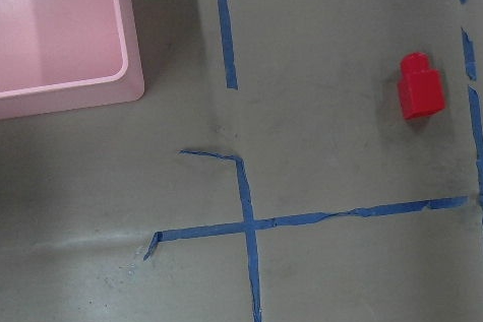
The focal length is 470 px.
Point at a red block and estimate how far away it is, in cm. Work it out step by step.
Pixel: (421, 85)
Edges: (414, 52), (425, 116)
Apparent size = √((425 - 414)² + (116 - 52)²) = 65 px
Real size ≈ 6.1 cm
Depth = focal length · real size / apparent size = 470 · 6.1 / 65 = 44.1 cm
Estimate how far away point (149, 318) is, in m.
0.47
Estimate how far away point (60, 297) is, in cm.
46.1
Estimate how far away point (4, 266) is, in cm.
45.7
